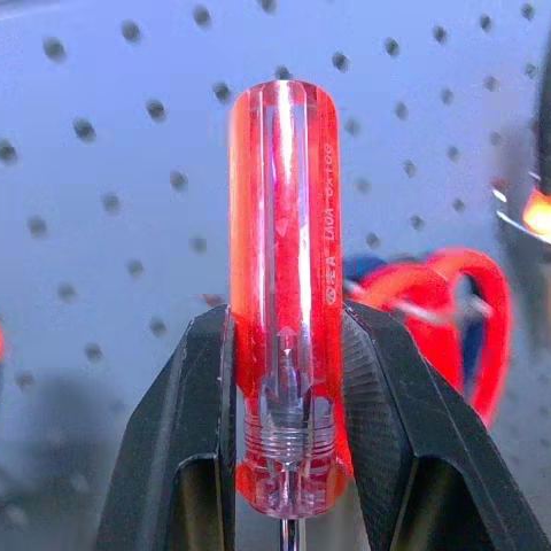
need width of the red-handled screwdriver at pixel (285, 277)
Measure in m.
0.023 m
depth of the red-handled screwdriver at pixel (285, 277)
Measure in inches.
3.6 in
